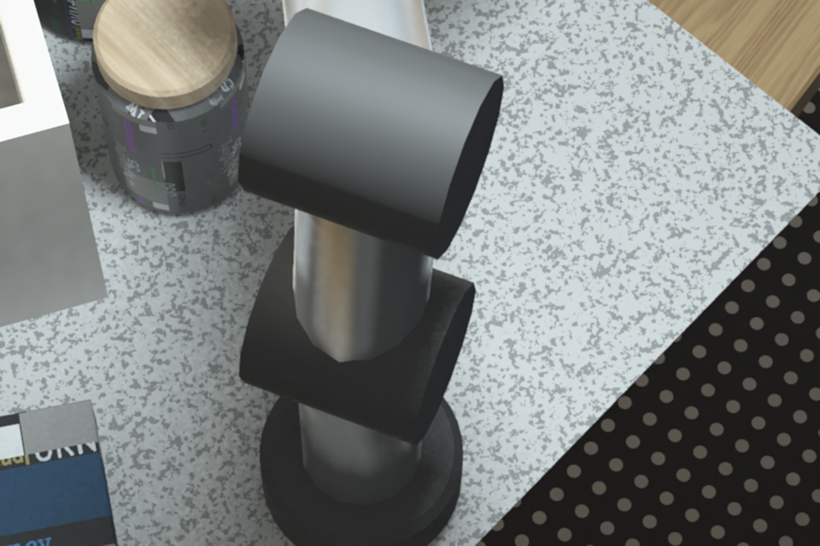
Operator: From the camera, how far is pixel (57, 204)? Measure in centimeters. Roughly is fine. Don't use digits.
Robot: one hundred seventeen centimetres
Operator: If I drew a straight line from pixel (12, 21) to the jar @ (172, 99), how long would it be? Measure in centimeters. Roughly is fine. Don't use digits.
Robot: eight centimetres
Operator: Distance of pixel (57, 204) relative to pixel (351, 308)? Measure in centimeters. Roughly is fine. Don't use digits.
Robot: twenty centimetres
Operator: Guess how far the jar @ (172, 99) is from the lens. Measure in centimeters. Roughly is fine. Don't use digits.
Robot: one hundred eighteen centimetres
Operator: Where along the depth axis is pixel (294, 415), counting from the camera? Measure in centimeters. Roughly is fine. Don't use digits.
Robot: one hundred twenty centimetres
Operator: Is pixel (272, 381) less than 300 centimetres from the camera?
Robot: yes
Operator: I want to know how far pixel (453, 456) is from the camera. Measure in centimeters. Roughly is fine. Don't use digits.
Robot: one hundred nineteen centimetres
